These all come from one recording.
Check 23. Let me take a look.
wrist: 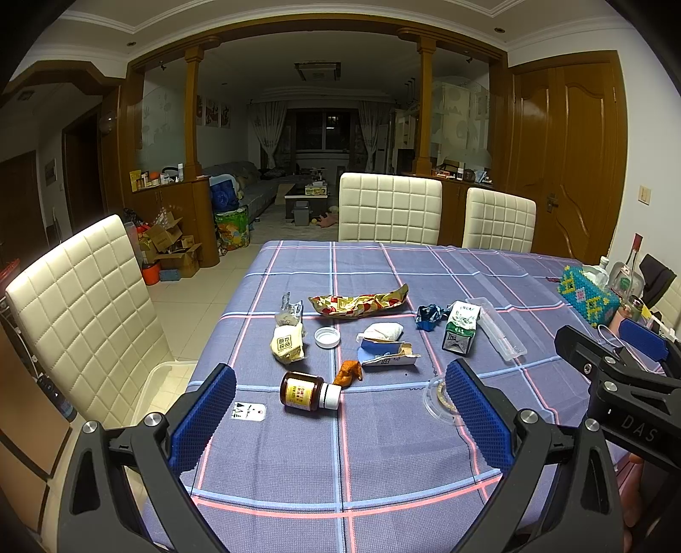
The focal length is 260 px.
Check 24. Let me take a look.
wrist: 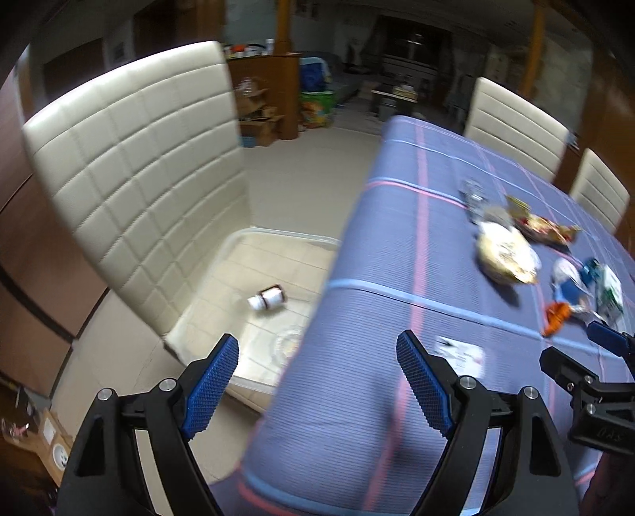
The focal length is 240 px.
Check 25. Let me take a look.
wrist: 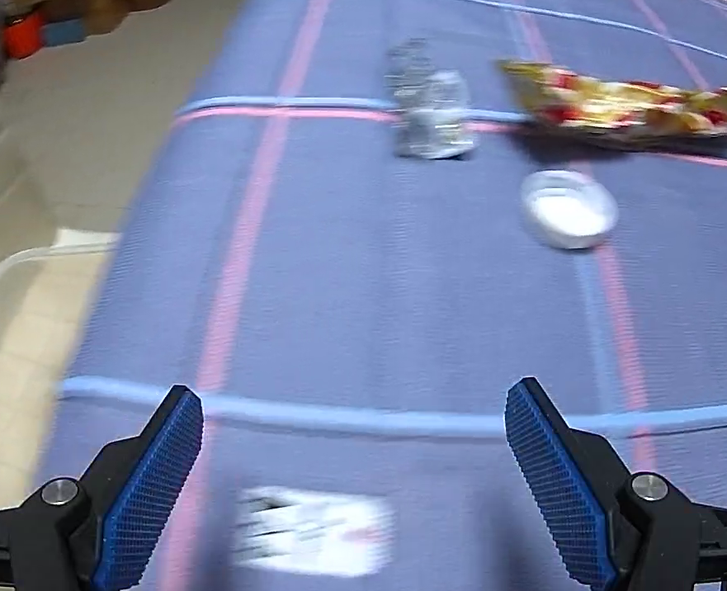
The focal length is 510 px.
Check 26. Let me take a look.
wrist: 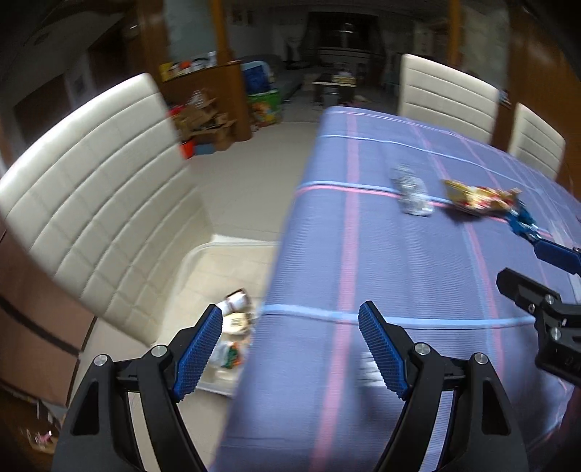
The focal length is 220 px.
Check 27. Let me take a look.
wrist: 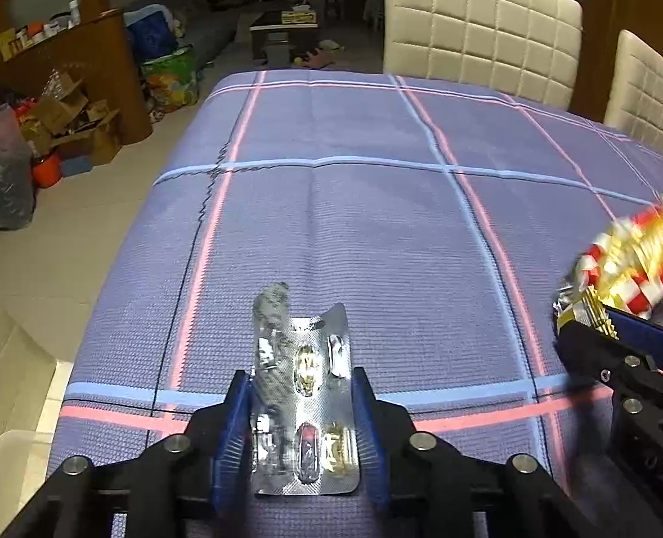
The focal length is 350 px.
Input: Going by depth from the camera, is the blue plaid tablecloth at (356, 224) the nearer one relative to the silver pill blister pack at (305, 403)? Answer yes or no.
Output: no
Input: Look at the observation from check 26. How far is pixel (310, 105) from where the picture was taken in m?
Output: 2.872
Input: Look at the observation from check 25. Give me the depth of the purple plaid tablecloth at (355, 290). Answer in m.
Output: 0.198
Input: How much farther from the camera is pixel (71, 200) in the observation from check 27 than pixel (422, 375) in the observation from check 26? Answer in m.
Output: 1.386
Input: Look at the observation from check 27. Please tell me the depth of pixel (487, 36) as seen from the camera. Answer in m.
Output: 0.461
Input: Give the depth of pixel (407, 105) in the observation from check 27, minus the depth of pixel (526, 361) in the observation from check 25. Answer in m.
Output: 0.119
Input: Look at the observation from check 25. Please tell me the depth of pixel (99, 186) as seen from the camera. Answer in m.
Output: 1.275
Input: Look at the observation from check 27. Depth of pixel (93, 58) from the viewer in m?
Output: 1.315
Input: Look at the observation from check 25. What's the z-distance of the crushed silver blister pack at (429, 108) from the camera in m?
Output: 0.244
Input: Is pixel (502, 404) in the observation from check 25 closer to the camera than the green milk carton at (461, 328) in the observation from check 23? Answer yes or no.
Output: yes
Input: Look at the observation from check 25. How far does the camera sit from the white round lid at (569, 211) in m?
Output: 0.218
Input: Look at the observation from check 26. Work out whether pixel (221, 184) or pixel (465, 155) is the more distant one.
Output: pixel (221, 184)
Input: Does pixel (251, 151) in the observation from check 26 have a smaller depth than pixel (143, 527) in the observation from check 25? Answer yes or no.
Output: no
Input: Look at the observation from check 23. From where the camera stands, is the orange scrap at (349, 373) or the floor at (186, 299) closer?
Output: orange scrap
